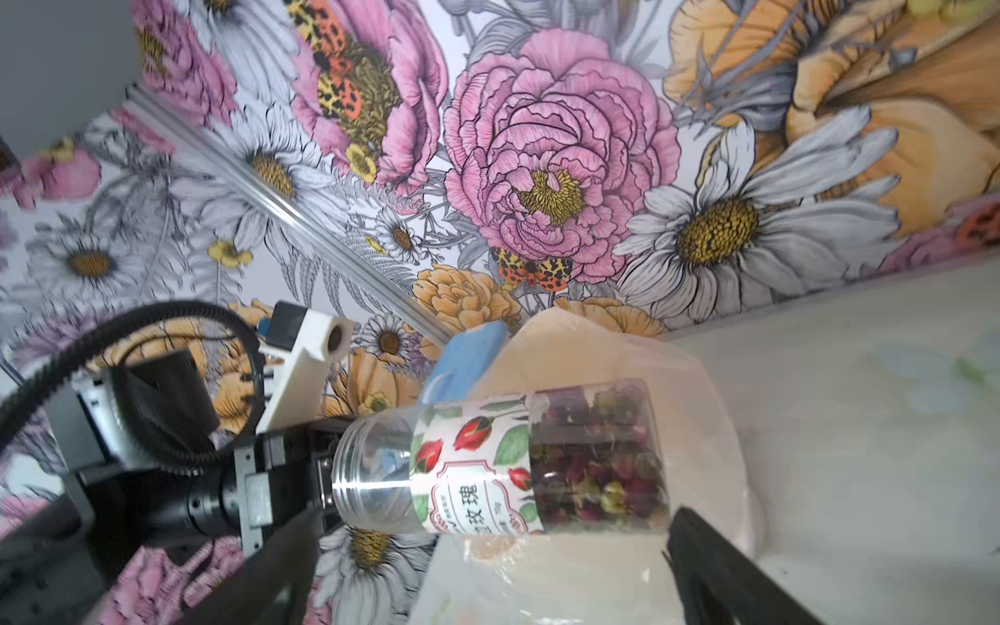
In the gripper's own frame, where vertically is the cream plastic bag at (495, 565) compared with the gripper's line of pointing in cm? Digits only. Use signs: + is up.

-16

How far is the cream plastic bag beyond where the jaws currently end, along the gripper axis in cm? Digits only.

9

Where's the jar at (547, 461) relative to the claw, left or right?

right

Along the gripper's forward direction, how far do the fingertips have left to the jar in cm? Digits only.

5

